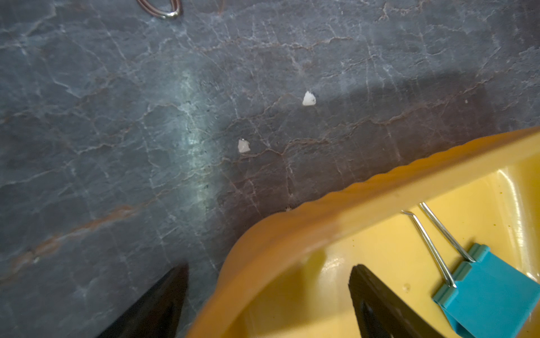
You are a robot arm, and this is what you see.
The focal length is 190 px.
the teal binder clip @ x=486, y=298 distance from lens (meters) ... 0.121
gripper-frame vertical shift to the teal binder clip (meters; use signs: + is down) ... 0.037
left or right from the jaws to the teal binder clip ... right
